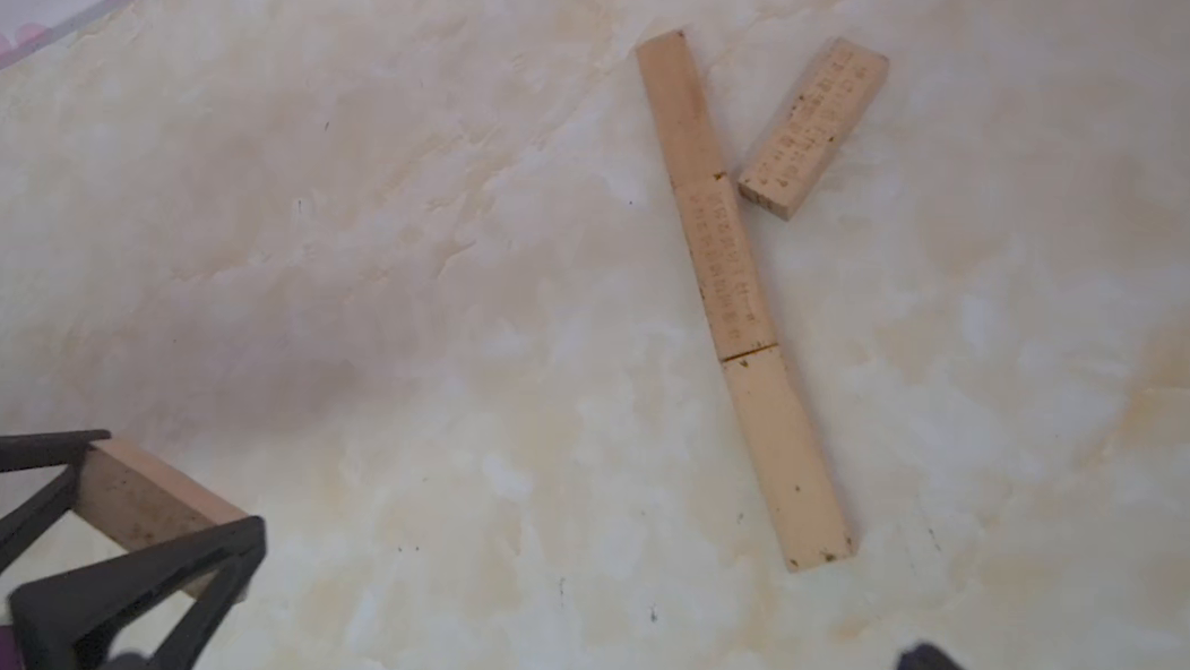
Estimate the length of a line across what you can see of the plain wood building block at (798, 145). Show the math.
Actual size: about 7.9 cm
Edges: (758, 205), (865, 49)
Size in the image = sqrt((865 - 758)^2 + (205 - 49)^2) = 189 px
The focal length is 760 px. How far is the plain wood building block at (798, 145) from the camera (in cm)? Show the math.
Depth = focal length * actual size / size in the image = 760 * 7.9 / 189 = 31.8 cm
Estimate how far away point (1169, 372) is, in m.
0.265
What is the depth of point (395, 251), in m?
0.399
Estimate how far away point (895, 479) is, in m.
0.285
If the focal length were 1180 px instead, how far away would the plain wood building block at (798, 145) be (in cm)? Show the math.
Depth = focal length * actual size / size in the image = 1180 * 7.9 / 189 = 49.3 cm
